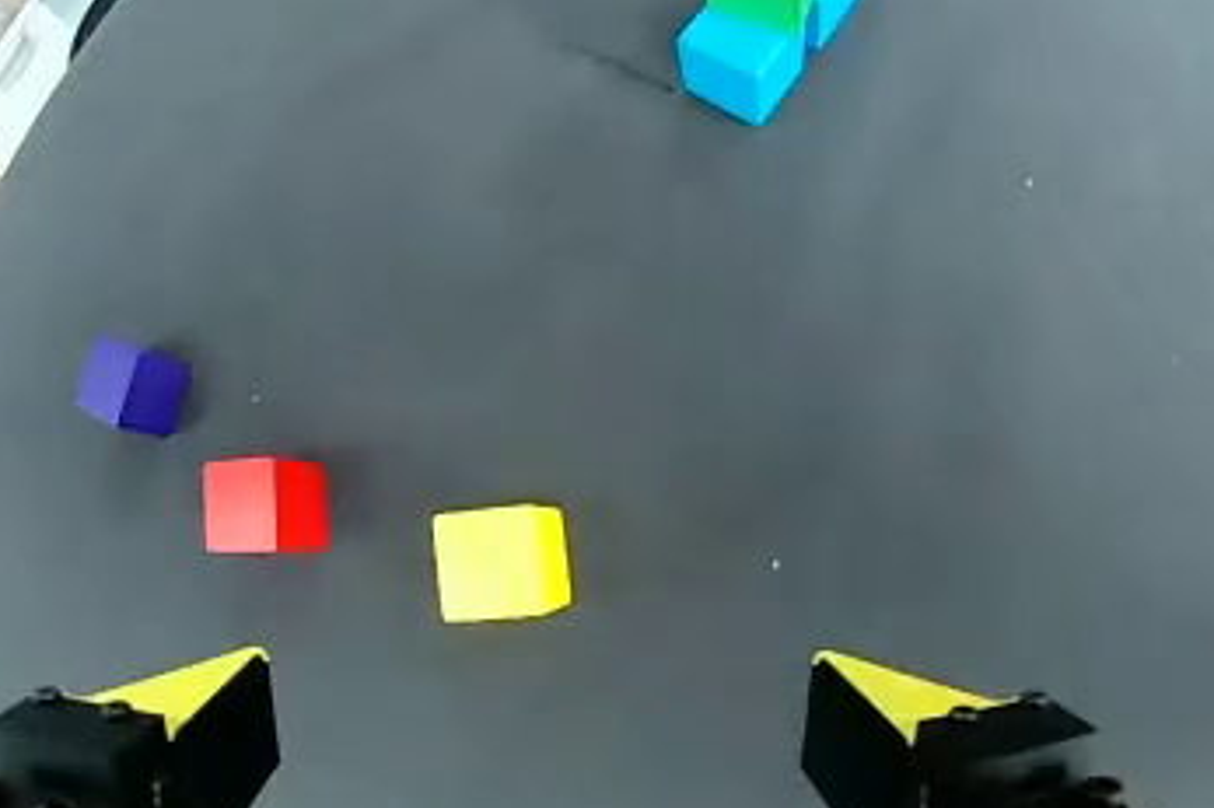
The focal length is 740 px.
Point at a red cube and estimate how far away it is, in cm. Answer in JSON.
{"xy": [264, 501], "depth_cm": 21.8}
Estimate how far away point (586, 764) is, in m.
0.205
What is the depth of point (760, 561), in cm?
20.3
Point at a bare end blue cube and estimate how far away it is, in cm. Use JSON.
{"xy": [736, 64], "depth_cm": 20.3}
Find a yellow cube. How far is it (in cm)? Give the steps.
Location: (505, 554)
Endpoints: (497, 507), (506, 618)
Apparent size = √((506 − 497)² + (618 − 507)²) = 111 px
Actual size ≈ 3.0 cm
Distance from the camera = focal length × actual size / apparent size = 740 × 3.0 / 111 = 20.0 cm
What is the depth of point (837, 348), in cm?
20.7
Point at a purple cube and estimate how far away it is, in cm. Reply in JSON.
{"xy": [131, 386], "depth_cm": 24.5}
